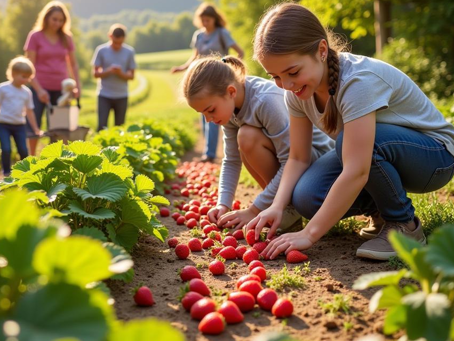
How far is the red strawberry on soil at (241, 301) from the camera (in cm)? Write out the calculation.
Edge pixels: (231, 292), (251, 310)
Real span ≈ 12.7 cm
Apparent span = sqrt((251 - 231)^2 + (310 - 292)^2) = 27 px
Focal length ≈ 460 px
Distance from the camera = focal length * real span / apparent span = 460 * 12.7 / 27 = 216.4 cm
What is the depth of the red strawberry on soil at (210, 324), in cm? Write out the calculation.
Edge pixels: (198, 324), (225, 324)
Real span ≈ 11.6 cm
Apparent span = 225 - 198 = 27 px
Distance from the camera = focal length * real span / apparent span = 460 * 11.6 / 27 = 197.6 cm
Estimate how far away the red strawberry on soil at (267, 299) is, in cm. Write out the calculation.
Edge pixels: (272, 289), (260, 308)
Real span ≈ 10.7 cm
Apparent span = sqrt((272 - 260)^2 + (308 - 289)^2) = 22 px
Distance from the camera = focal length * real span / apparent span = 460 * 10.7 / 22 = 223.7 cm
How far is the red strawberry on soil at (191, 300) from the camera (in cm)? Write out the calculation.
Edge pixels: (184, 309), (199, 294)
Real span ≈ 10.5 cm
Apparent span = sqrt((199 - 184)^2 + (309 - 294)^2) = 21 px
Distance from the camera = focal length * real span / apparent span = 460 * 10.5 / 21 = 230.0 cm
